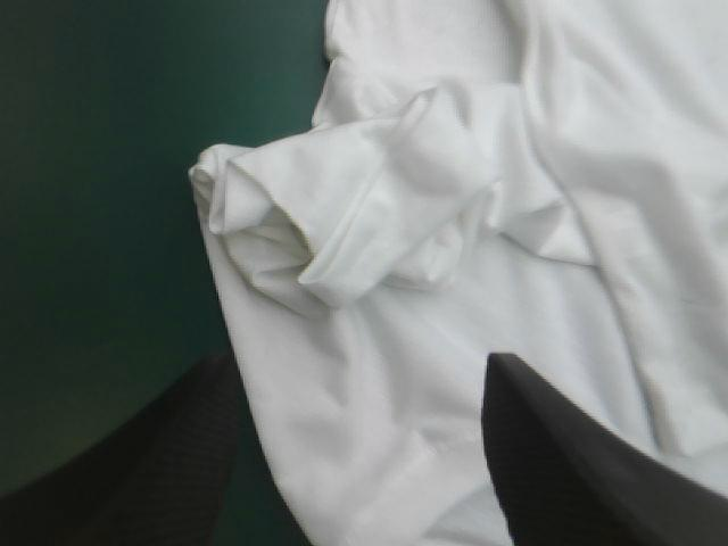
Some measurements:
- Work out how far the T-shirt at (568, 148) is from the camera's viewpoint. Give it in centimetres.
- Roughly 27.3 centimetres.
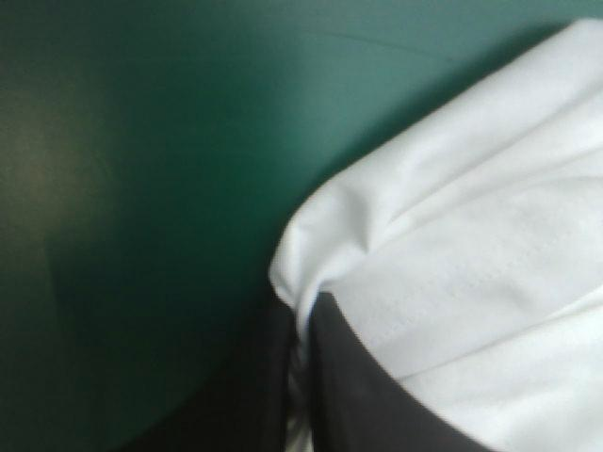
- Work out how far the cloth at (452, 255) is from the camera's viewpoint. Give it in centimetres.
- Roughly 11.3 centimetres.
